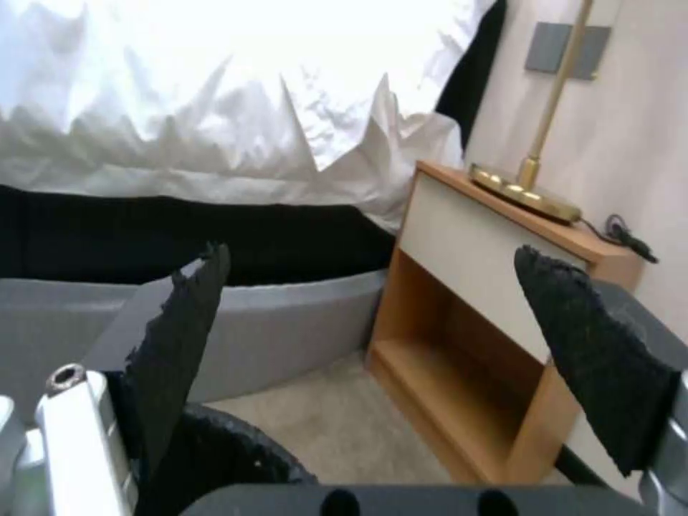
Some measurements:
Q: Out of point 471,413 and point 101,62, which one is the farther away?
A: point 471,413
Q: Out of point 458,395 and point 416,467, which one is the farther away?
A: point 458,395
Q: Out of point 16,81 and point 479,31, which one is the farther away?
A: point 479,31
